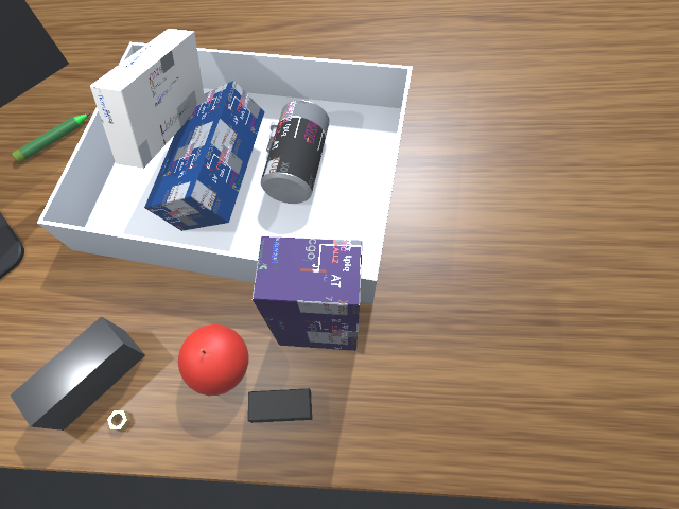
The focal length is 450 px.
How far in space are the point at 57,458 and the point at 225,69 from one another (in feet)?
1.761

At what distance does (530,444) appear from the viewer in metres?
0.471

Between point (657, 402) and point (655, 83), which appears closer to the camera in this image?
point (657, 402)

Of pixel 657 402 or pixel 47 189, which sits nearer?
pixel 657 402

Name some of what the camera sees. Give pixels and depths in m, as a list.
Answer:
- can (295, 152): 0.545 m
- box (207, 160): 0.506 m
- marker (49, 138): 0.633 m

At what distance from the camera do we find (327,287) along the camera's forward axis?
14.56 inches

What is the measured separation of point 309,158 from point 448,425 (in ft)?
1.112

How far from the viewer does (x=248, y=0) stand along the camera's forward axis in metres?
0.764

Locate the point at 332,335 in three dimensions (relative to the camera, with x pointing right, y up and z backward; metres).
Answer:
(-0.008, -0.082, -0.456)

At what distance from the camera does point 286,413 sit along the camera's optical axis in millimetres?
463

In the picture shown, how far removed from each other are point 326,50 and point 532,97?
311 mm

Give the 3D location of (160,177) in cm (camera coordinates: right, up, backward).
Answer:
(-22.3, 9.6, -54.3)

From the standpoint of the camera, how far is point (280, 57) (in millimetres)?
602

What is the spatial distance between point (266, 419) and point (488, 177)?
40.6 cm

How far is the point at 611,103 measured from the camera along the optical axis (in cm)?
65.0

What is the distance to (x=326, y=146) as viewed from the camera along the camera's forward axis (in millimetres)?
627

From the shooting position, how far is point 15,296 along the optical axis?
21.41 inches
